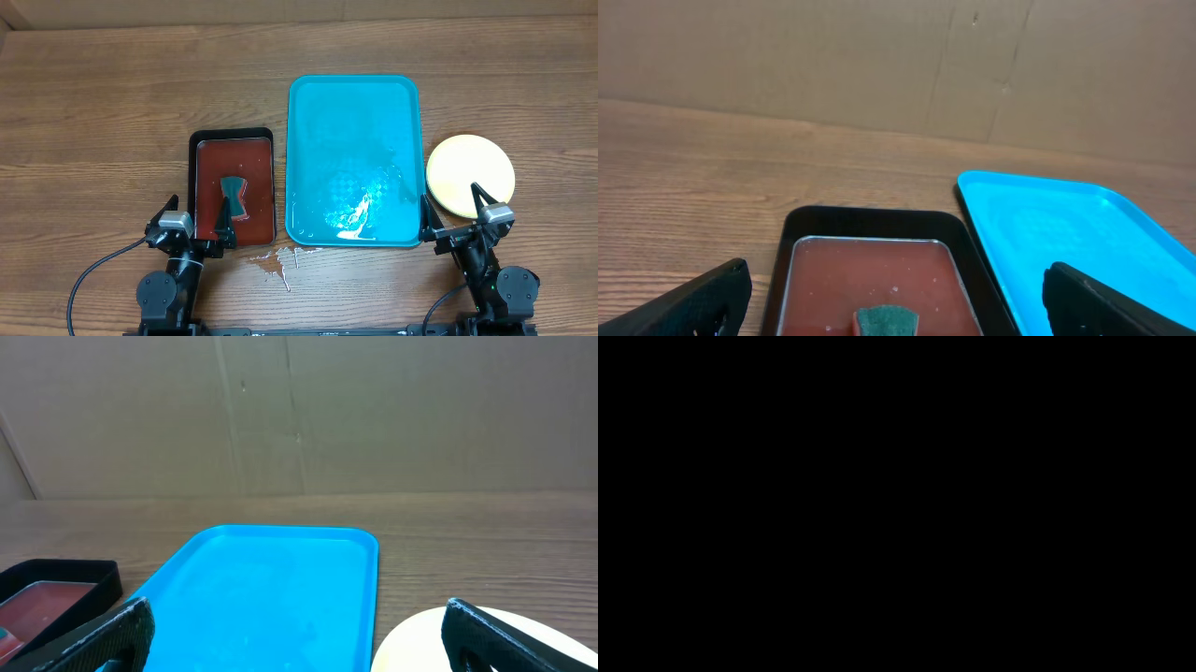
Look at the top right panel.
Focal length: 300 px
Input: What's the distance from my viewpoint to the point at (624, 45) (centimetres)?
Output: 50.0
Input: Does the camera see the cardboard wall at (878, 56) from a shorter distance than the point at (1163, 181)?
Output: Yes.
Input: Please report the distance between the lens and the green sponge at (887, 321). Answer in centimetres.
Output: 22.8
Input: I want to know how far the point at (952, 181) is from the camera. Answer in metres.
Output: 0.490
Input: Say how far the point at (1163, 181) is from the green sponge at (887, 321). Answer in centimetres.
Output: 71.7
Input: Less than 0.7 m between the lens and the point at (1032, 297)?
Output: Yes.
